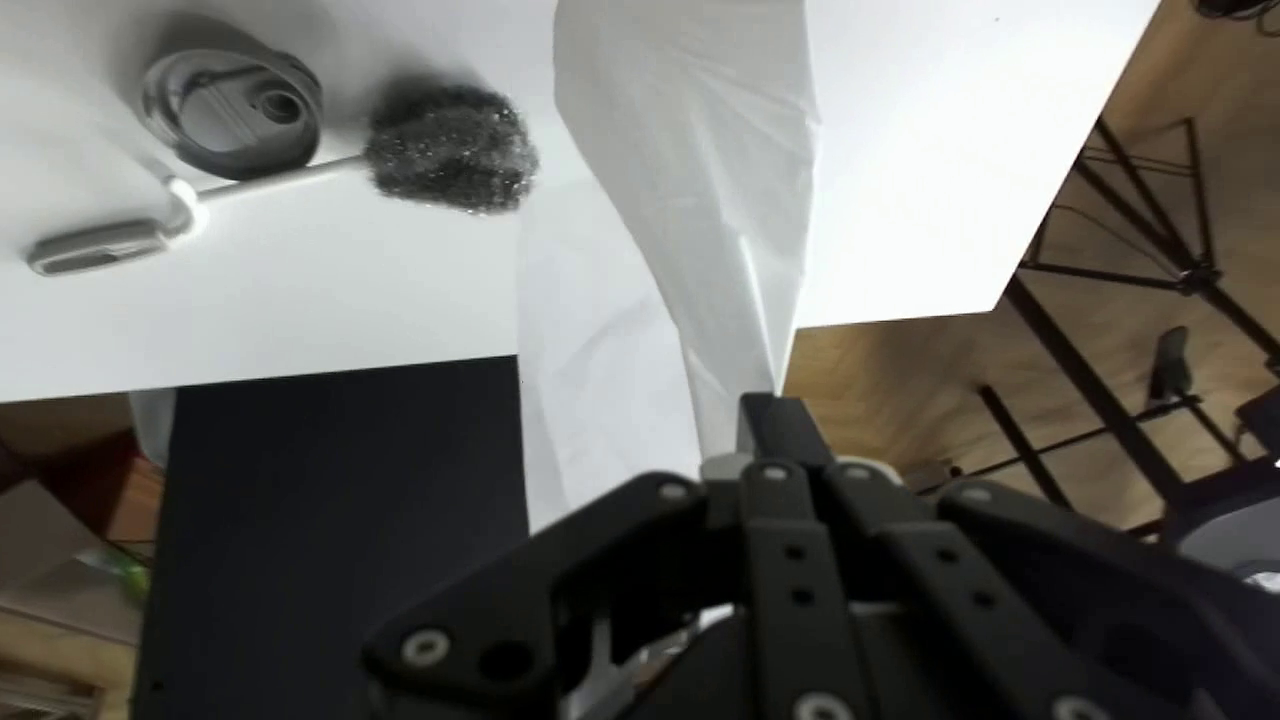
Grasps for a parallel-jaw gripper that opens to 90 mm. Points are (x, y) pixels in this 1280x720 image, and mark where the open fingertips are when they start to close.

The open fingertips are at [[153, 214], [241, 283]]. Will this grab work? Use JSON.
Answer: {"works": false, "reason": "off_balance"}

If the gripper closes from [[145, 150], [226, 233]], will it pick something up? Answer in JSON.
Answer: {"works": true}

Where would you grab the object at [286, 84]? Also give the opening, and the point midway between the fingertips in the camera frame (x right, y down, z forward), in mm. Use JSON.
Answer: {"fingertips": [[144, 142], [245, 213]], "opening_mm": 63, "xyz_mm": [-264, -109, 434]}

